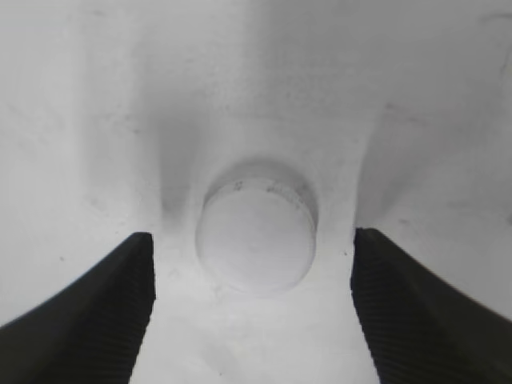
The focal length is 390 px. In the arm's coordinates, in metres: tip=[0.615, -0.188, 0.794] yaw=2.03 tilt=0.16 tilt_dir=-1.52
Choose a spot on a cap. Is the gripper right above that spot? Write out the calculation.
Cap: at (256, 234)
Spot straight below the gripper: (257, 247)
Gap right in the image ≈ 0.000 m
Gap up in the image ≈ 0.004 m
Image right, in the arm's axes = (cos(yaw), sin(yaw)) = (cos(2.03), sin(2.03)) = (-0.443, 0.896)
Image up, in the arm's axes = (-sin(yaw), cos(yaw)) = (-0.896, -0.443)
Move = gap right * image right + gap up * image up = 0.000 * (-0.443, 0.896) + 0.004 * (-0.896, -0.443) = (-0.004, -0.002) m
New position = tip + move = (0.615, -0.188) + (-0.004, -0.002) = (0.611, -0.190) m
Length of the move = sqrt((-0.004)^2 + (-0.002)^2) = 0.004 m
Lined up (within 0.02 m)? 0.004 < 0.02, so yes
